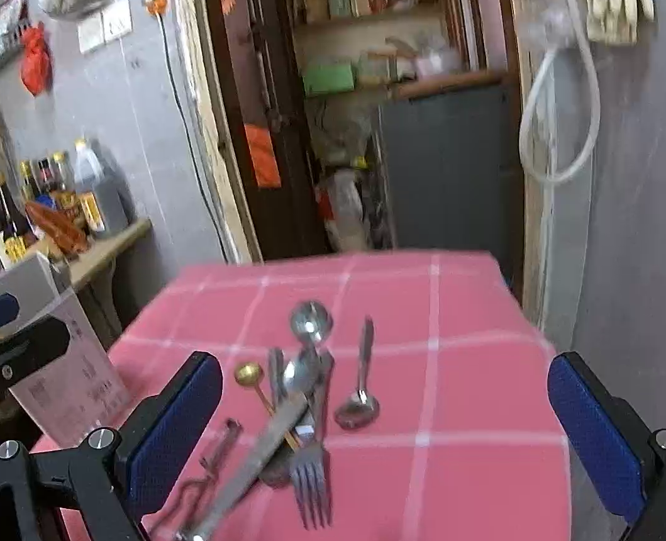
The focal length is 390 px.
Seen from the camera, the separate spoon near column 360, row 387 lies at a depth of 32 cm.
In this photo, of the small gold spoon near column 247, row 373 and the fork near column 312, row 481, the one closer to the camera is the fork.
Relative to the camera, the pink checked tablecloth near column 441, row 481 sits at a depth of 22 cm.
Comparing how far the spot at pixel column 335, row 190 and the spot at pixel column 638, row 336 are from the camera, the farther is the spot at pixel column 335, row 190.
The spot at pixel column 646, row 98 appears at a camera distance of 42 cm.
